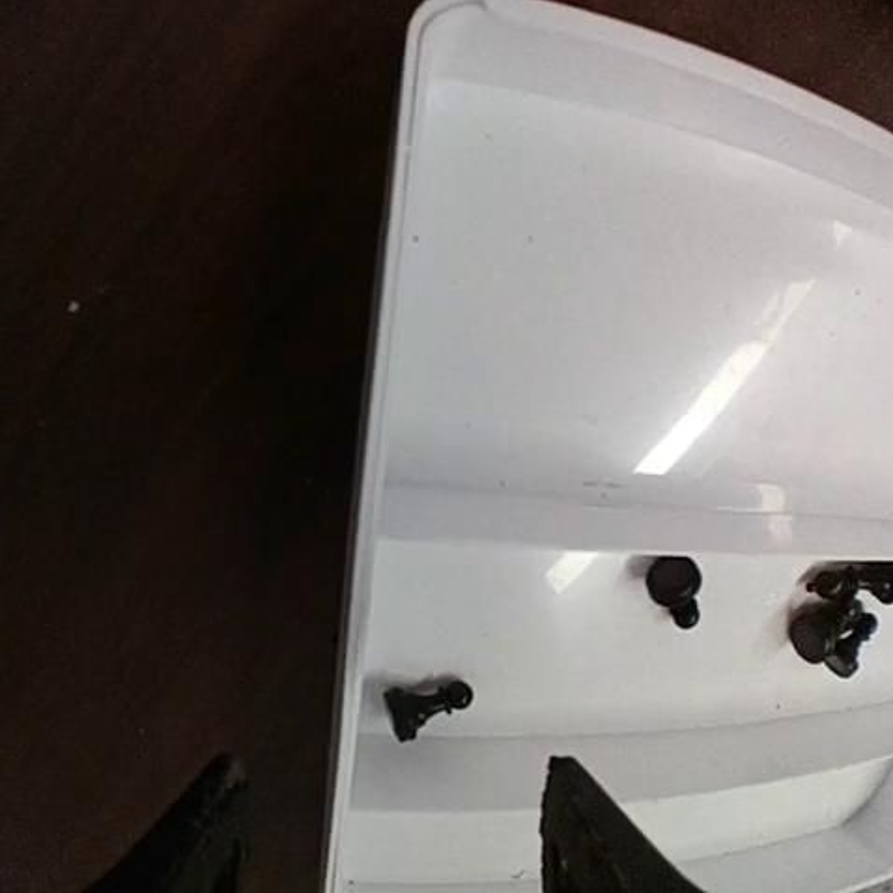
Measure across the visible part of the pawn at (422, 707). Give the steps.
True size ≈ 2.3 cm
Endpoints: (391, 717), (472, 693)
Size in pixels = √((472 - 391)² + (717 - 693)²) = 84 px
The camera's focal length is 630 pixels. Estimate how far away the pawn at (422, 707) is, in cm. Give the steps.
Depth = focal length · true size / size in pixels = 630 · 2.3 / 84 = 17.2 cm
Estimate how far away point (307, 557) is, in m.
0.160
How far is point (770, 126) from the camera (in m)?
0.116
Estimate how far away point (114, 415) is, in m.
0.145
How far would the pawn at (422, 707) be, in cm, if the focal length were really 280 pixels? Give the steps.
Depth = focal length · true size / size in pixels = 280 · 2.3 / 84 = 7.7 cm
